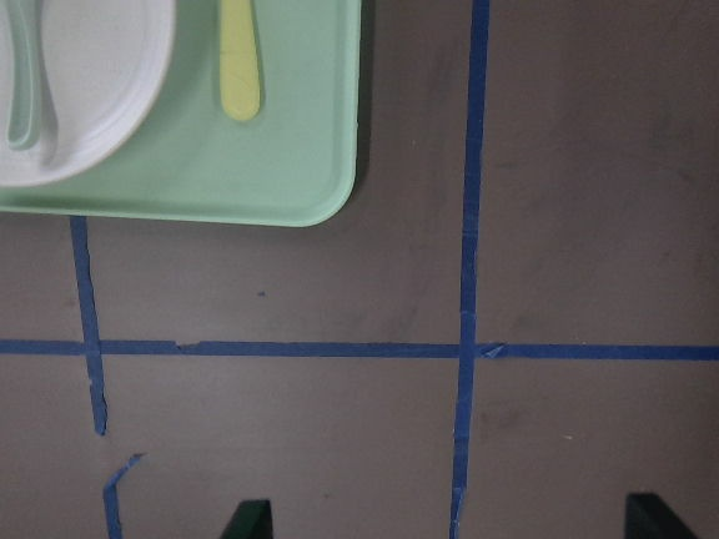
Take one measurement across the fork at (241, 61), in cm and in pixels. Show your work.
True size: about 2.2 cm
Edge pixels: (220, 61), (259, 61)
Size in pixels = 259 - 220 = 39 px
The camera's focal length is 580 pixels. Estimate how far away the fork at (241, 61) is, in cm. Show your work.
Distance = focal length * true size / size in pixels = 580 * 2.2 / 39 = 32.7 cm
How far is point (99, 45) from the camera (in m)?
0.327
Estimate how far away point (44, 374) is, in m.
0.381
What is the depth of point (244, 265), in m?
0.364
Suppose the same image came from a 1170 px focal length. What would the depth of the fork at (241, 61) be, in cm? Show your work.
Distance = focal length * true size / size in pixels = 1170 * 2.2 / 39 = 66.0 cm
